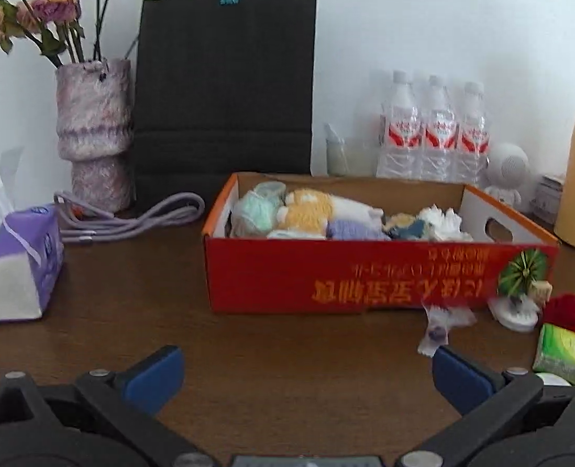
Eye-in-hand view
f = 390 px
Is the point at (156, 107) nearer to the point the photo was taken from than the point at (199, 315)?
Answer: nope
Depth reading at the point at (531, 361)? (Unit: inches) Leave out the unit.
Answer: 10.1
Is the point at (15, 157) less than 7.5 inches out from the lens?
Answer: nope
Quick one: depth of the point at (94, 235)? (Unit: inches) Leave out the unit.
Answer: 18.7
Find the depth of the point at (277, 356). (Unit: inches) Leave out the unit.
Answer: 10.8
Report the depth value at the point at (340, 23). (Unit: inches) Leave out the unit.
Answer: 22.1
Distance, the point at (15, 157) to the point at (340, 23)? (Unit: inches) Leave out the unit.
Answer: 19.8
